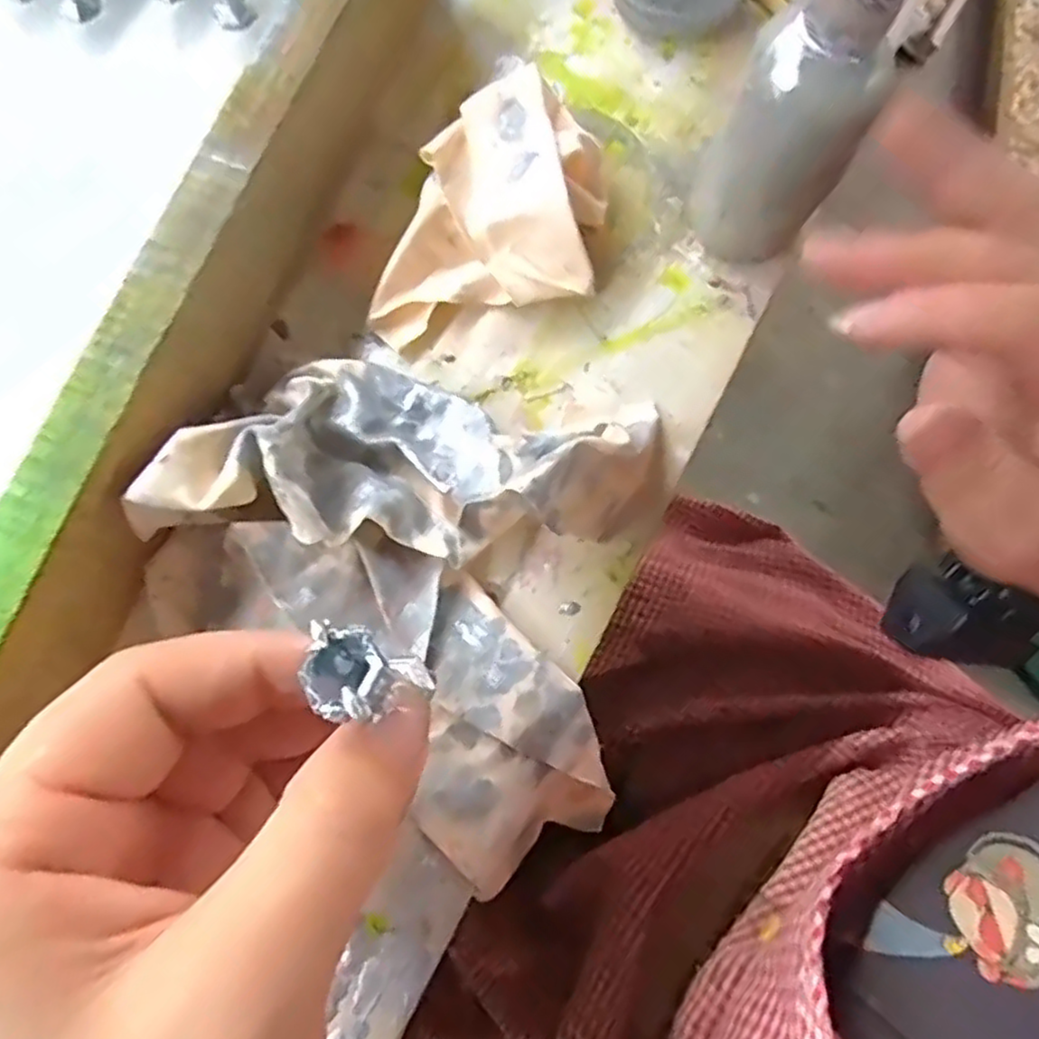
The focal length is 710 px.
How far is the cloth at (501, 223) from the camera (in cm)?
22.8
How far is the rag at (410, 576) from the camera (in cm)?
20.0
